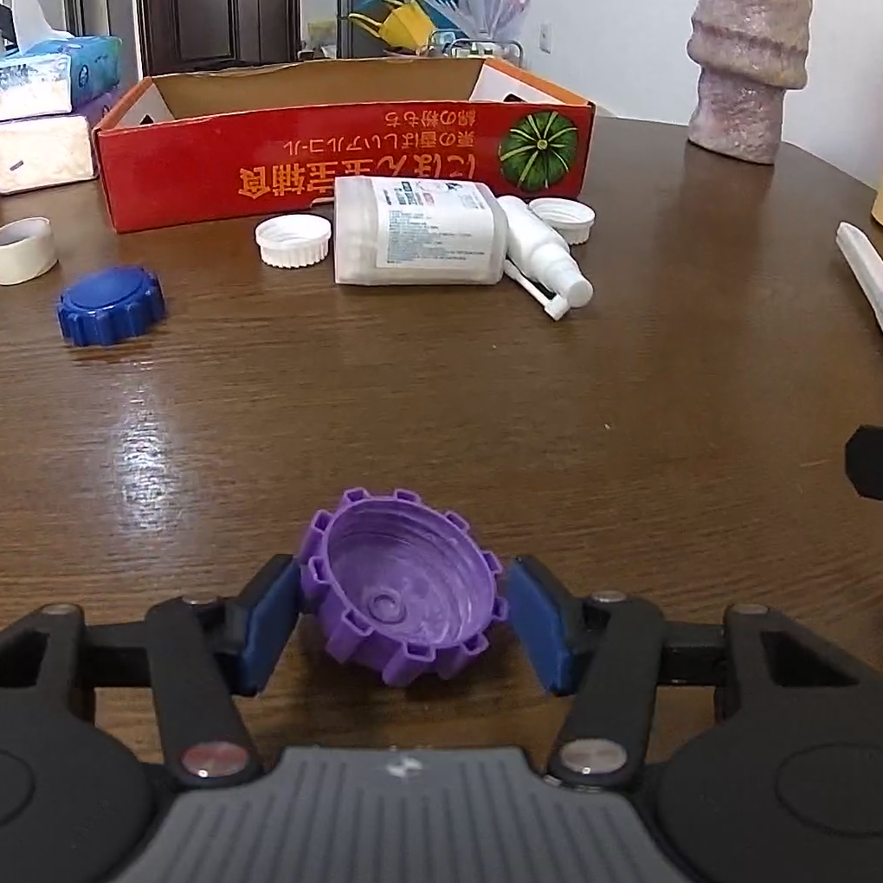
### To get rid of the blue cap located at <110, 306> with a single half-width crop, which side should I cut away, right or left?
left

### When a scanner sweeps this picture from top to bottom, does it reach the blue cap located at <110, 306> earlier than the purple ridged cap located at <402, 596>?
yes

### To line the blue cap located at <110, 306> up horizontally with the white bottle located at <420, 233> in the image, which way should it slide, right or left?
right

